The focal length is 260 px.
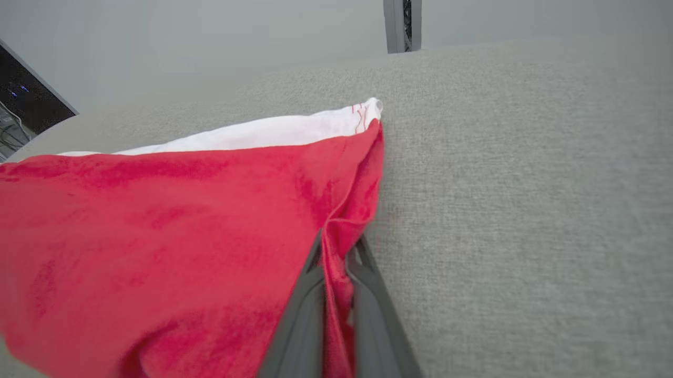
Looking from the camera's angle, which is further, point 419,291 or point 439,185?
point 439,185

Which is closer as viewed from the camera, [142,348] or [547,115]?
[142,348]

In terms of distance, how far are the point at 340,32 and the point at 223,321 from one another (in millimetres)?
562

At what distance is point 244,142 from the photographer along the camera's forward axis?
0.578 feet

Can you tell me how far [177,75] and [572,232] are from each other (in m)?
0.80

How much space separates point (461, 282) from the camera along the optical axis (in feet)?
0.34

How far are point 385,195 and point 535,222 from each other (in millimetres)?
68

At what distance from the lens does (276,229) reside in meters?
0.13

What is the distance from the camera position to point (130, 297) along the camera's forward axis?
119 millimetres

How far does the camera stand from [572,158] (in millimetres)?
129

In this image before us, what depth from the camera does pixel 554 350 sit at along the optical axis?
0.279ft

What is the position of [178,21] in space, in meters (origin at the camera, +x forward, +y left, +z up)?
(0.539, 0.334, 0.394)

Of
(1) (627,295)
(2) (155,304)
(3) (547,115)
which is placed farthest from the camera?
(3) (547,115)

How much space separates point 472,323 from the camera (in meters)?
0.10

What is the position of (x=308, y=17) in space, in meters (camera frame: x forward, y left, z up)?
(0.494, 0.054, 0.365)

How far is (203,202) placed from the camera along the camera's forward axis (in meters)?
0.15

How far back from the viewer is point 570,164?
0.416 ft

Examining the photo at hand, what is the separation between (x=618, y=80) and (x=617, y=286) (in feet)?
0.51

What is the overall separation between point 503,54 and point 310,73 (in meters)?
0.17

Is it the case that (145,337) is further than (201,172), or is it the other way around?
(201,172)

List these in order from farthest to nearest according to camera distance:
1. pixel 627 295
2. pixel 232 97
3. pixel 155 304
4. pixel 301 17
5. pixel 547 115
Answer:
pixel 301 17 → pixel 232 97 → pixel 547 115 → pixel 155 304 → pixel 627 295

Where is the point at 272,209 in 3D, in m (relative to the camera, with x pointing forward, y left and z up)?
(0.138, 0.034, -0.001)

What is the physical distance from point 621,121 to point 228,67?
678mm
